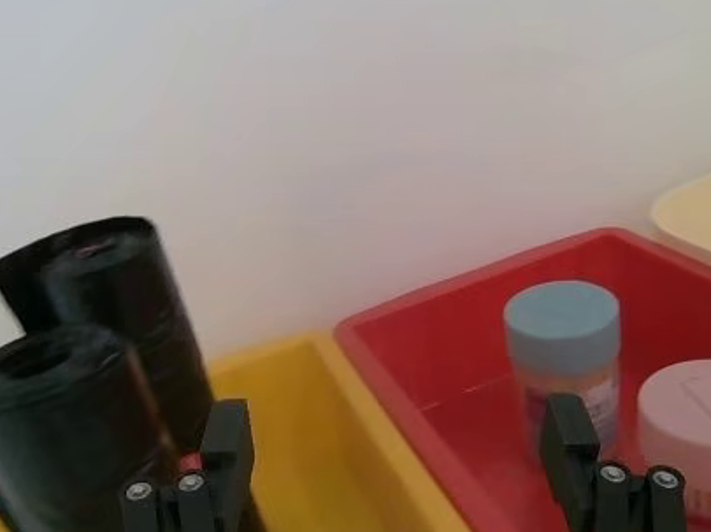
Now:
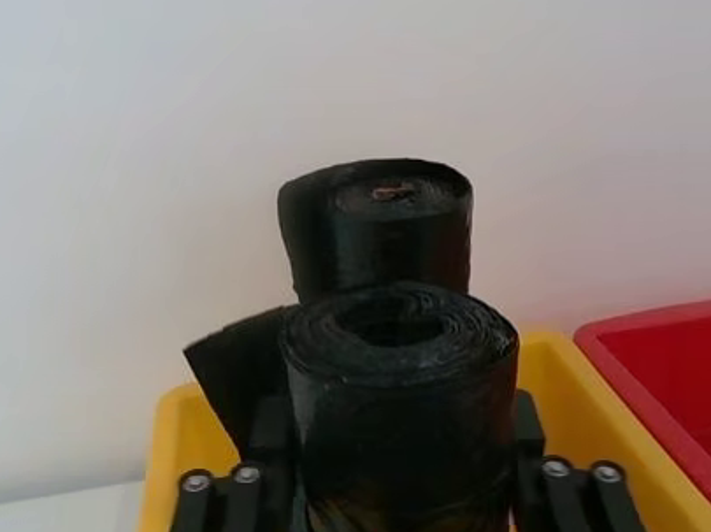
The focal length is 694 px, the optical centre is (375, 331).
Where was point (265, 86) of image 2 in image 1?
[2, 172]
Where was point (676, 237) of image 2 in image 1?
[422, 228]
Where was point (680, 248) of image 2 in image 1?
[429, 237]
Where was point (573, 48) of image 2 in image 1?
[277, 89]
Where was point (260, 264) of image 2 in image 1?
hidden
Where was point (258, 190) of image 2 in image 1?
hidden
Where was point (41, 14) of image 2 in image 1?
out of view
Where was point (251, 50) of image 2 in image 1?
out of view
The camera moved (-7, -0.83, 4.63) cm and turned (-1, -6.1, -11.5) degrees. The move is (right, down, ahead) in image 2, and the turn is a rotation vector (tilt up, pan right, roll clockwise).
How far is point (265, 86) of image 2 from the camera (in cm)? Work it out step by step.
Same point in image 1: (2, 172)
Lens distortion: small
With the camera's turn undone = (2, 172) rotated by (1, 6.1, 11.5) degrees = (128, 106)
Parallax in x = 128 - 265 = -137 px
Pixels from centre = 128 - 375 = -247 px
Depth = (focal length · move right - pixels from centre · move ahead) / parallax = (694 · (-7) - (-247) · 4.63) / (-137) = (-4858 - (-1143.61)) / (-137) = -3714.39 / (-137) = 27.1 cm
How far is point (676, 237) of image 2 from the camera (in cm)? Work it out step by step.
Same point in image 1: (422, 228)
Lens distortion: small
With the camera's turn undone = (422, 228) rotated by (1, 6.1, 11.5) degrees = (518, 233)
Parallax in x = 518 - 676 = -158 px
Pixels from centre = 518 - 375 = 143 px
Depth = (focal length · move right - pixels from centre · move ahead) / parallax = (694 · (-7) - 143 · 4.63) / (-158) = (-4858 - 662.09) / (-158) = -5520.09 / (-158) = 34.9 cm
